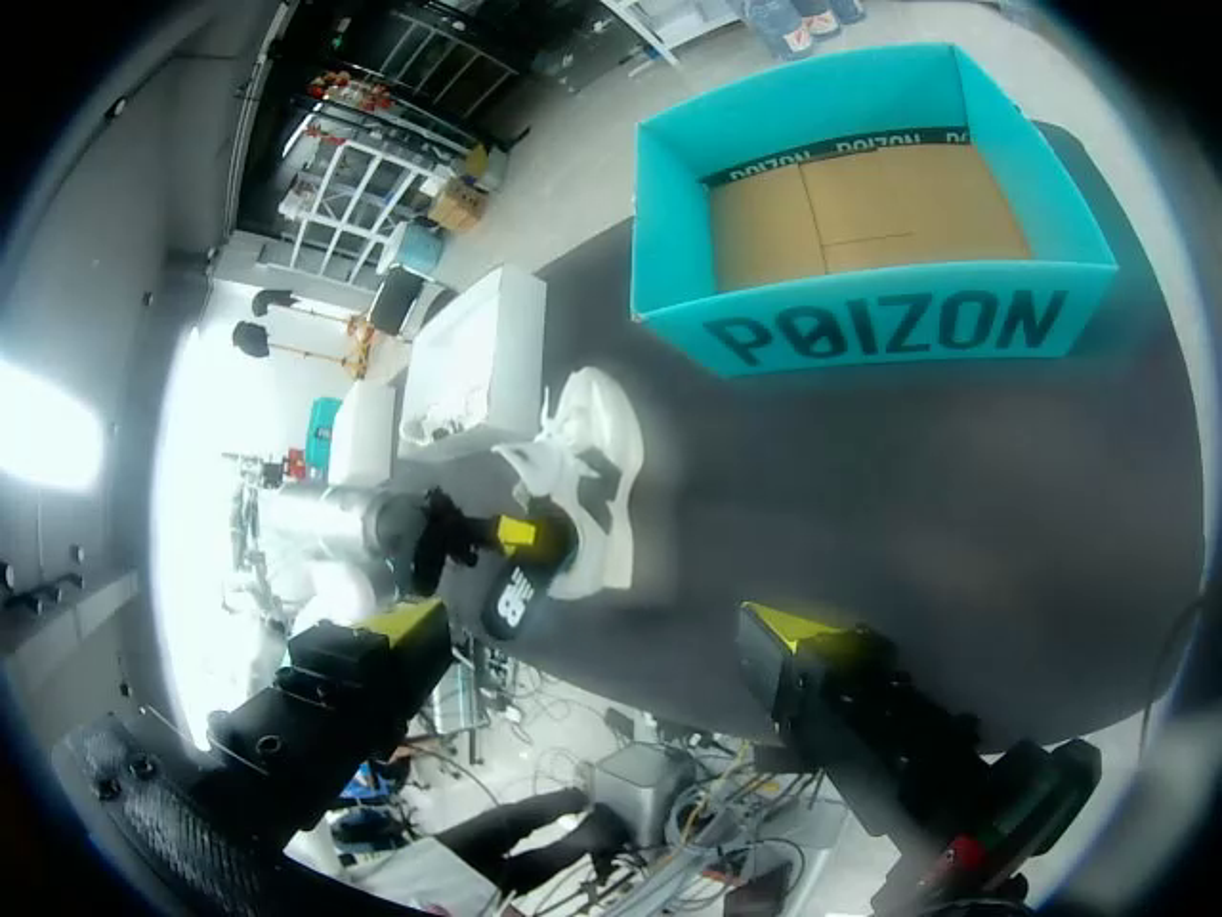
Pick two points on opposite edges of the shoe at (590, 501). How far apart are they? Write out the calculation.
Real span ≈ 23.6 cm
Edges: (555, 409), (624, 587)
Span in the image = √((624 - 555)² + (587 - 409)²) = 191 px
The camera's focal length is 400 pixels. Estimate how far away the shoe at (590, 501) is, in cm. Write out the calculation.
Distance = focal length × real span / span in the image = 400 × 23.6 / 191 = 49.4 cm
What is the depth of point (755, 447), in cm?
39.2
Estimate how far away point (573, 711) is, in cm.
150.2
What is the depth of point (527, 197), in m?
2.311
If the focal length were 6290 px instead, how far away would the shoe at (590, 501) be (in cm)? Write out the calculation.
Distance = focal length × real span / span in the image = 6290 × 23.6 / 191 = 777.2 cm
